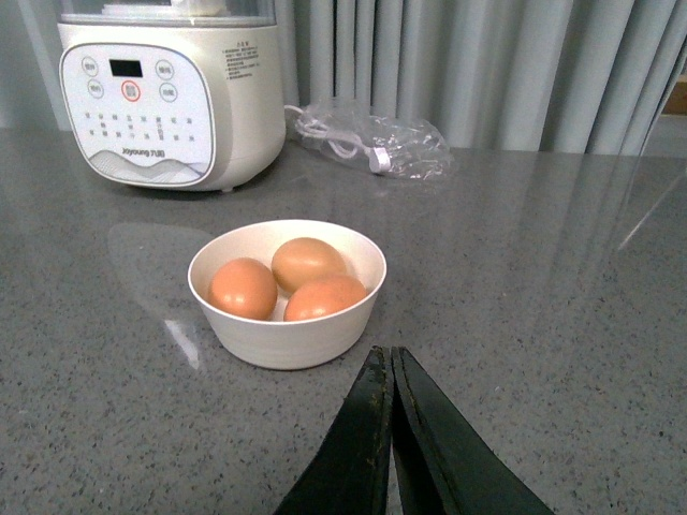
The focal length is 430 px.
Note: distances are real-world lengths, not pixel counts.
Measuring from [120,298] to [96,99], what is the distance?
217 millimetres

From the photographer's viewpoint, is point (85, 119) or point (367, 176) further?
point (367, 176)

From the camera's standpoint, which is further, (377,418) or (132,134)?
(132,134)

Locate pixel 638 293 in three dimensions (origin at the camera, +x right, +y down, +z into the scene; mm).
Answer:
(224, 23, 323)

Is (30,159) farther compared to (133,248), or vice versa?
(30,159)

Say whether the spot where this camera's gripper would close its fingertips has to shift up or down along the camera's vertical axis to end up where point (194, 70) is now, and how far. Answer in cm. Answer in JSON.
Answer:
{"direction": "up", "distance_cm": 19.4}

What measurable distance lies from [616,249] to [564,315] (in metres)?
0.14

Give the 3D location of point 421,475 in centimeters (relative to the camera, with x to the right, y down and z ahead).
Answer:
(1.2, 3.2, 6.5)

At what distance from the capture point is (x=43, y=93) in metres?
0.69

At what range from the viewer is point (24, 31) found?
63.8 centimetres

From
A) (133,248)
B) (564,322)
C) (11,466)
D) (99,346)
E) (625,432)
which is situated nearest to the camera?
(11,466)

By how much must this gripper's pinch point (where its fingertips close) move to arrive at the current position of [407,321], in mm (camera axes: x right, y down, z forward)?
(35, 17, 188)

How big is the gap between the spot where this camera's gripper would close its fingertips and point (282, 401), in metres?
0.14

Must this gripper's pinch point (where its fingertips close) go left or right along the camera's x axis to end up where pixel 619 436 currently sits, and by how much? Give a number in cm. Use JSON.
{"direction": "right", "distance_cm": 13.1}

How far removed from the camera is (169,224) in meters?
0.41

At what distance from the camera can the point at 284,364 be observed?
23.6 cm

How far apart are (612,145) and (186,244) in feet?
2.06

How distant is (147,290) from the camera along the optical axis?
31.4 cm

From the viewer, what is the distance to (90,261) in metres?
0.35

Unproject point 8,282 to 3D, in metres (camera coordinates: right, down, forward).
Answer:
(-0.254, 0.015, 0.319)

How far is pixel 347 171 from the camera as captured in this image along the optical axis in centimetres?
54.9

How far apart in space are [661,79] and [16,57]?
0.95 metres

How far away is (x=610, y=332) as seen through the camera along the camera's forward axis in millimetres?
283

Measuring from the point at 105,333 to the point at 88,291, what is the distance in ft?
0.19

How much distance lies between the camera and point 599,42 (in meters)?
0.57

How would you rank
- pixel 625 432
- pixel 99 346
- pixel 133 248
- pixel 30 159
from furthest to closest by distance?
pixel 30 159 > pixel 133 248 > pixel 99 346 > pixel 625 432

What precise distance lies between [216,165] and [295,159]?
176 mm
